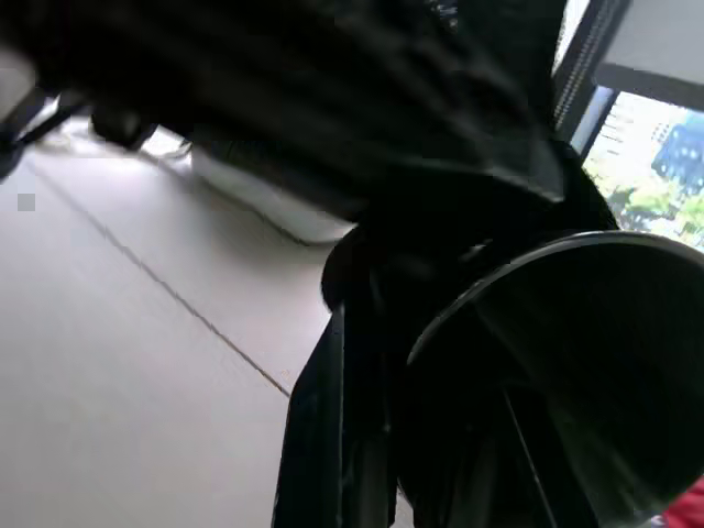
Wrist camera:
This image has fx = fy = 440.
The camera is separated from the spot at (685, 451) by 3.4 inches.
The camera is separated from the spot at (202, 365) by 9.4 inches.
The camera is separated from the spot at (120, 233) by 12.9 inches.
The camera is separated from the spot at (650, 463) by 3.4 inches.
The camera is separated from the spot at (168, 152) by 20.2 inches.
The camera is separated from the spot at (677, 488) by 3.3 inches.
